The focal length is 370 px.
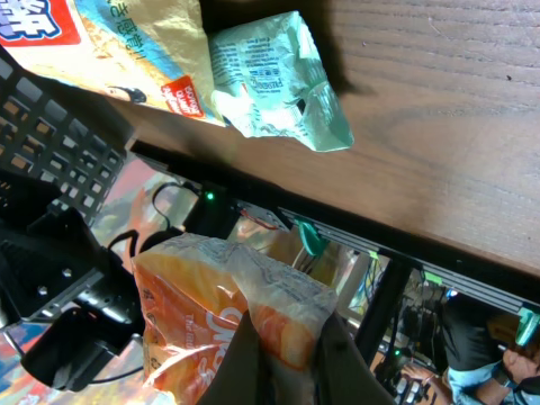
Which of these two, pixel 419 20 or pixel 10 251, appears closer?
pixel 419 20

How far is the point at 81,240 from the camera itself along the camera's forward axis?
1.080ft

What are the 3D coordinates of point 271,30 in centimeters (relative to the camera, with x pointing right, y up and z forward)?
(0.1, 7.6, 16.0)

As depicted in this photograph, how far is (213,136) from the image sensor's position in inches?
15.21

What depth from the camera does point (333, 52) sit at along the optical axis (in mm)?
178

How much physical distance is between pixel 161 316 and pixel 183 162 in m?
0.452

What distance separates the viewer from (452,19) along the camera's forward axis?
130 millimetres

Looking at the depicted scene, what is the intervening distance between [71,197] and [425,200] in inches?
15.98

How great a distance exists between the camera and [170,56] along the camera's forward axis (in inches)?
6.68

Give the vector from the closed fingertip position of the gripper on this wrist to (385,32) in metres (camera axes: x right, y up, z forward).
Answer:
(0.046, 0.106, 0.056)

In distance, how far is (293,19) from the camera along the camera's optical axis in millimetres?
150

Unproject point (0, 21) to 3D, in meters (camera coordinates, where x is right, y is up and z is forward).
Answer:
(-0.109, 0.073, 0.149)

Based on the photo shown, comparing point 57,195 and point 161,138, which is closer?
point 57,195

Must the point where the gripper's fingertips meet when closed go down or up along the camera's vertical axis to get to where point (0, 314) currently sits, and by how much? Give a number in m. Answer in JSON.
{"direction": "down", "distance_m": 0.058}

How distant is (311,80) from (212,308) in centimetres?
12.1

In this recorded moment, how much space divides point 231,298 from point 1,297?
1.003 ft

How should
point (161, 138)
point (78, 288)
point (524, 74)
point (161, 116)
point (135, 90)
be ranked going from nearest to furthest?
point (524, 74)
point (135, 90)
point (78, 288)
point (161, 116)
point (161, 138)

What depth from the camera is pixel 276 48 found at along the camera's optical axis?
6.35 inches

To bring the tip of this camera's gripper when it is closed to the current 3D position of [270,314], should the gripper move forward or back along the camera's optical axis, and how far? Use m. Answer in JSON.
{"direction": "back", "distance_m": 0.018}

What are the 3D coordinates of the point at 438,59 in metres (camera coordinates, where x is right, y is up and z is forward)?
(0.070, 0.060, 0.149)

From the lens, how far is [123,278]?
0.397 metres

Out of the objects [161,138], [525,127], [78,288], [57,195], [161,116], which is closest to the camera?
[525,127]

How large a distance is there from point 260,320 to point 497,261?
0.289m

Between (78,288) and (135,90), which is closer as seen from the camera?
(135,90)

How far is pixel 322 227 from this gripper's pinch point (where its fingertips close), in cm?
32.7

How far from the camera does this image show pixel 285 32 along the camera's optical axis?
154mm

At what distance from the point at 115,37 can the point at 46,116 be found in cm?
29.8
